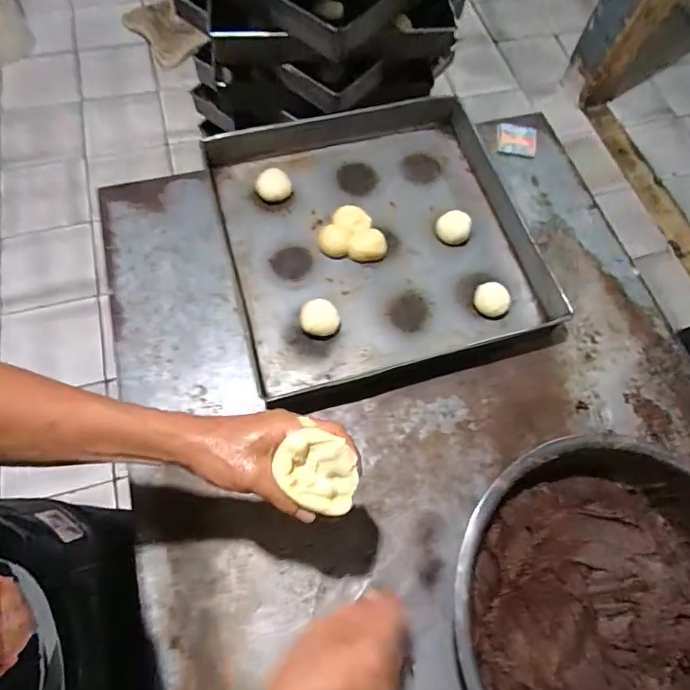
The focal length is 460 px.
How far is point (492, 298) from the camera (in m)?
0.69
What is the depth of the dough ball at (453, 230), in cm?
75.2
